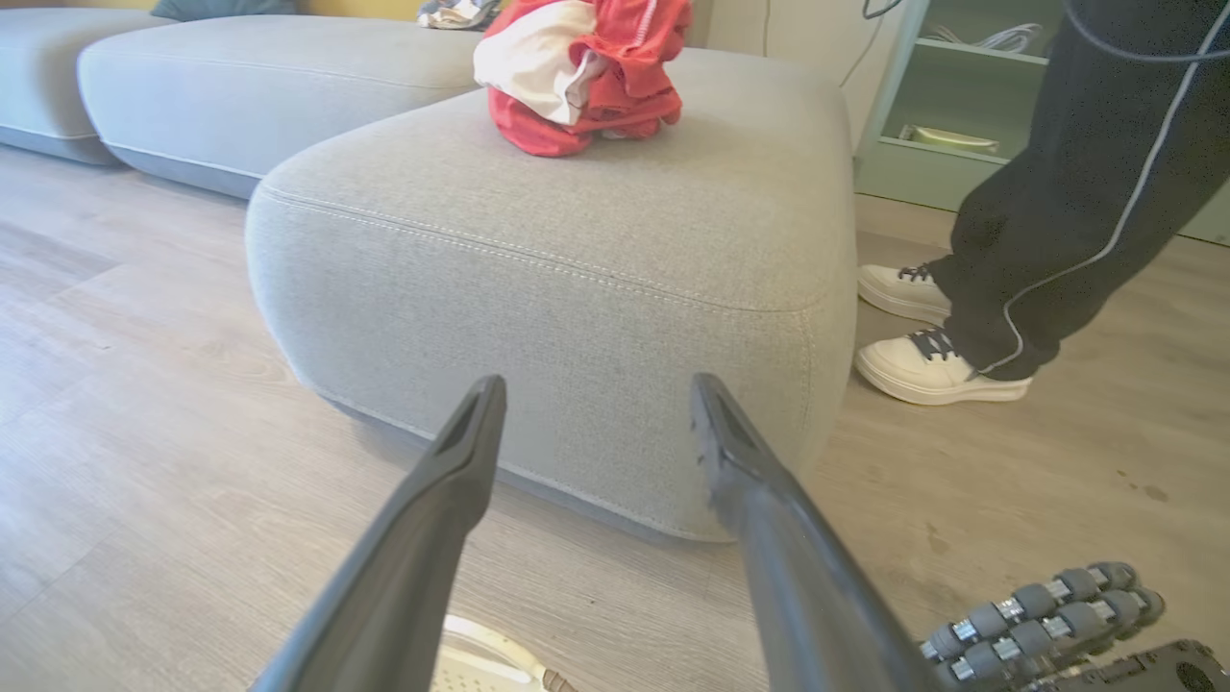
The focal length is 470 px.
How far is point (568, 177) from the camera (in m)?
0.383
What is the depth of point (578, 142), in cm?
40.8
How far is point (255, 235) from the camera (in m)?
0.429
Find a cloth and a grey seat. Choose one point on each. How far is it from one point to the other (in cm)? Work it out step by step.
Cloth: at (612, 94), depth ≈ 39.0 cm
Grey seat: at (621, 267), depth ≈ 32.4 cm
Gap across the image ≈ 15.3 cm
Depth gap = 39.0 - 32.4 = 6.6 cm
Total distance = sqrt(gap across the image^2 + depth gap^2) = sqrt(15.3^2 + 6.6^2) = 16.7 cm
